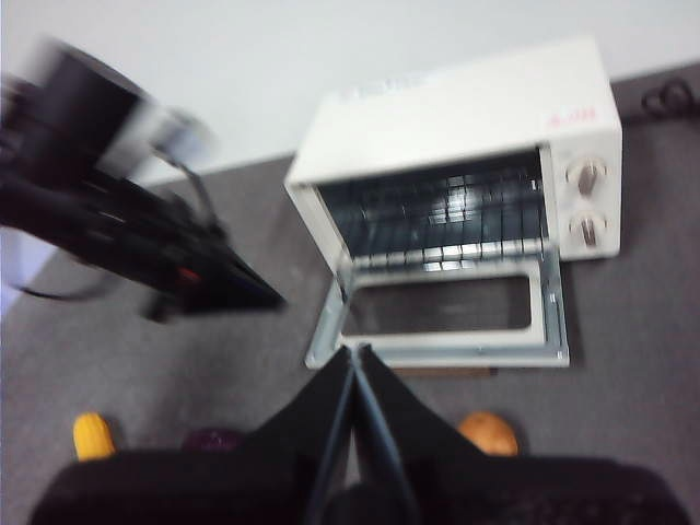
- The oven at (470, 152) is how far from the camera (inches)? Digits only.
= 19.7
- Depth-wise, which is further back, the potato at (489, 433) or the point at (306, 487)?
= potato at (489, 433)
- camera to the point at (587, 74) distance pls
Report lengths in inches. Digits only.
= 20.7
